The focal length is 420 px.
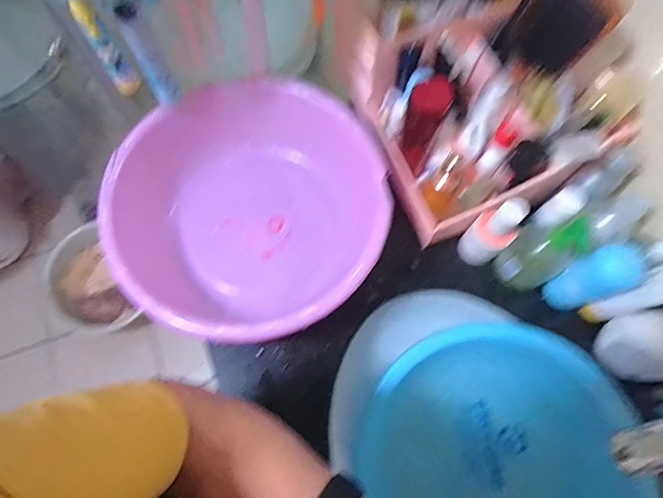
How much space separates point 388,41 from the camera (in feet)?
1.679

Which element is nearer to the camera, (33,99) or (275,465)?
(275,465)

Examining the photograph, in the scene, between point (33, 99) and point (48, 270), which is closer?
point (33, 99)

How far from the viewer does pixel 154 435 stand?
0.851ft

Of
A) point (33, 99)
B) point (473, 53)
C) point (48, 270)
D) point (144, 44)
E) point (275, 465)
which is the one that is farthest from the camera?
point (48, 270)

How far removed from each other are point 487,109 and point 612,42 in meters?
0.135

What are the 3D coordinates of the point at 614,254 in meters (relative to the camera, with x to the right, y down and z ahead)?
(0.301, 0.006, 0.445)

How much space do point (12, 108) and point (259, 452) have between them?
1.498 metres

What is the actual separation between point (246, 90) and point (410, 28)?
22.2 centimetres

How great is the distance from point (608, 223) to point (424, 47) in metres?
0.301

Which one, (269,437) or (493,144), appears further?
(493,144)

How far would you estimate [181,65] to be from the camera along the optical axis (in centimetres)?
47.6

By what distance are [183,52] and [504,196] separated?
0.404m

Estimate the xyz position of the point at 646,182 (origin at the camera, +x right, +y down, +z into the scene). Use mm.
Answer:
(362, -76, 480)

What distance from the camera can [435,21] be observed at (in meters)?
0.499

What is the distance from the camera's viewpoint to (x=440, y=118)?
477 millimetres

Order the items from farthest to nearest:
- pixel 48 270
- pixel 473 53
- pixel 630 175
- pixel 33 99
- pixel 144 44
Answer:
1. pixel 48 270
2. pixel 33 99
3. pixel 473 53
4. pixel 630 175
5. pixel 144 44

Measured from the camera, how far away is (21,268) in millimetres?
1462

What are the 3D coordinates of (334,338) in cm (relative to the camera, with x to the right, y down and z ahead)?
(0.4, 11.5, 54.2)

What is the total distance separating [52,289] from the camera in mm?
1461

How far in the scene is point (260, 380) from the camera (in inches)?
20.86

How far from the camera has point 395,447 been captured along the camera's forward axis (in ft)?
1.890

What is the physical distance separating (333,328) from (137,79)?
37.8 centimetres
